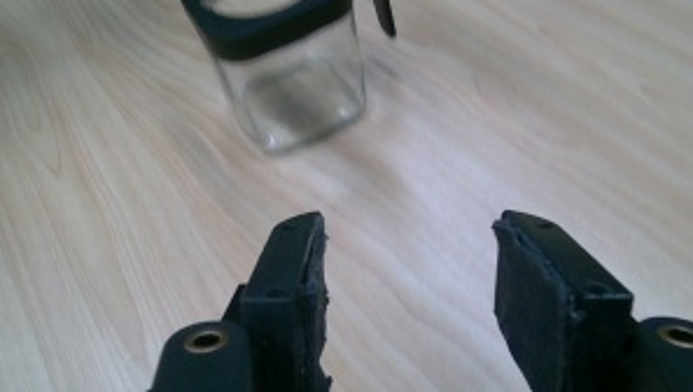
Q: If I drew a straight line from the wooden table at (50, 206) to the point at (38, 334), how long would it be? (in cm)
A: 8.1 cm.
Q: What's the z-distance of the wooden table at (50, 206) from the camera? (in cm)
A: 29.3 cm.
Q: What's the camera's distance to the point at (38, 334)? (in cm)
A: 24.3 cm.
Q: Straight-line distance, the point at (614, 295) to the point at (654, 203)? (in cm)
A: 20.4 cm.
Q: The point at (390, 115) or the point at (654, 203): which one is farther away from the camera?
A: The point at (390, 115).
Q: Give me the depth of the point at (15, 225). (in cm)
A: 28.9 cm.
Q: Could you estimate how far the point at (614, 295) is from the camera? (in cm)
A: 6.7 cm.
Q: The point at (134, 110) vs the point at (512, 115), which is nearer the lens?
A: The point at (512, 115).
